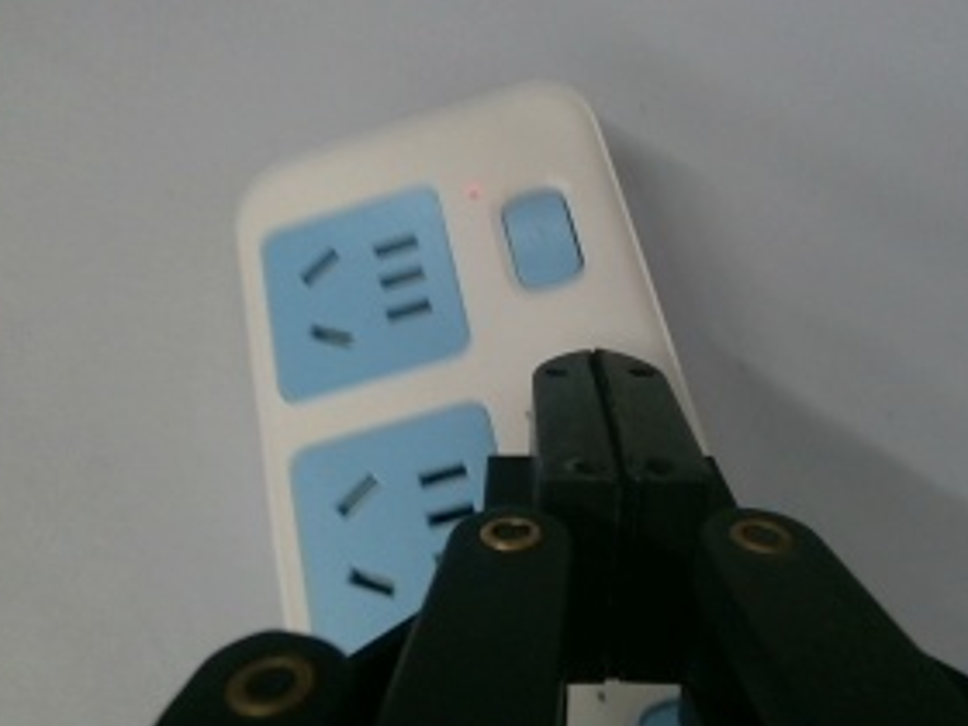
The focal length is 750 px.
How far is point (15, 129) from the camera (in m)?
0.194
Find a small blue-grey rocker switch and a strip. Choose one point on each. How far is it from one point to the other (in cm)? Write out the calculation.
Small blue-grey rocker switch: pixel (544, 240), depth ~ 12.7 cm
Strip: pixel (440, 371), depth ~ 12.3 cm
Offset in the image plane ~ 2.8 cm
Depth offset = 12.7 - 12.3 = 0.4 cm
Straight-line distance = sqrt(offset in the image plane**2 + depth offset**2) = sqrt(2.8**2 + 0.4**2) = 2.8 cm
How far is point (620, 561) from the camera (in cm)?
7.4
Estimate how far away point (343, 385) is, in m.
0.125
